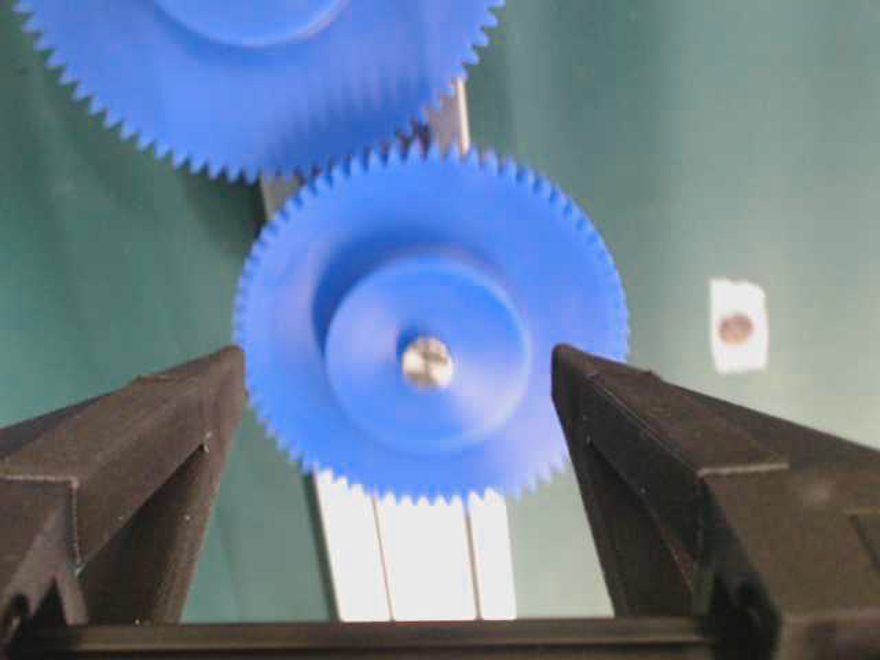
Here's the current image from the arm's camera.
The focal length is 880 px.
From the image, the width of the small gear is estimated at 0.10 m.
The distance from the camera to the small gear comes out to 0.22 m.
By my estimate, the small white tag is 0.30 m from the camera.
